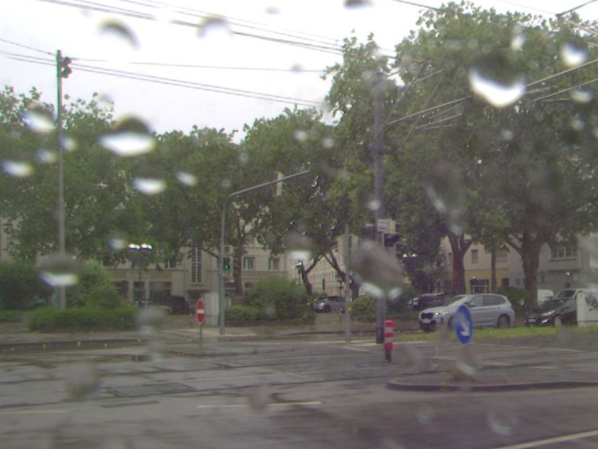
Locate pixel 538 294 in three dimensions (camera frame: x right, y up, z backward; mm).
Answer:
(19280, -5371, -55643)

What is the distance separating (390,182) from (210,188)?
22140 millimetres

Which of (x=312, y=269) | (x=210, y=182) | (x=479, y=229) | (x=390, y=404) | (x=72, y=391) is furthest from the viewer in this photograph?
(x=312, y=269)

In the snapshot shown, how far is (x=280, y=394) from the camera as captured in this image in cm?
1012

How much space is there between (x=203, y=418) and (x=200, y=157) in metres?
57.2

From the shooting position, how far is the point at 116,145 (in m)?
57.5

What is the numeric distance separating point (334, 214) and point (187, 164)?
13497mm

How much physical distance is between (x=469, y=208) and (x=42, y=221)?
3308 centimetres

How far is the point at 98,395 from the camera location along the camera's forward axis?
10.5 metres

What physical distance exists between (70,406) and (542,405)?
235 inches

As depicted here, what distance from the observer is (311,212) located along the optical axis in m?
64.1

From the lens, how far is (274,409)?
8.79m

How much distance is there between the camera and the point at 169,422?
26.7 feet

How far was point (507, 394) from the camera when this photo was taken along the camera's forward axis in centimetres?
960

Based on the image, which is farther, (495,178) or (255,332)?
(495,178)

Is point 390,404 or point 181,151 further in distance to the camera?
point 181,151

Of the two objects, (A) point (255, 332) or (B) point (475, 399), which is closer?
(B) point (475, 399)

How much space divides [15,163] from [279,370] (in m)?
50.3

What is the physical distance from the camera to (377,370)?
1283 cm

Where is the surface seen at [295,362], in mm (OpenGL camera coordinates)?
(-59, -2834, -15343)

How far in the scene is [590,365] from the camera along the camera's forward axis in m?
13.0

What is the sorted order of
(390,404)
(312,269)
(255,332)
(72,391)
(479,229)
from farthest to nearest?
1. (312,269)
2. (479,229)
3. (255,332)
4. (72,391)
5. (390,404)

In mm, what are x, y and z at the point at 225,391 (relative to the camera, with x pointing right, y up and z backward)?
(-1031, -2319, -10473)
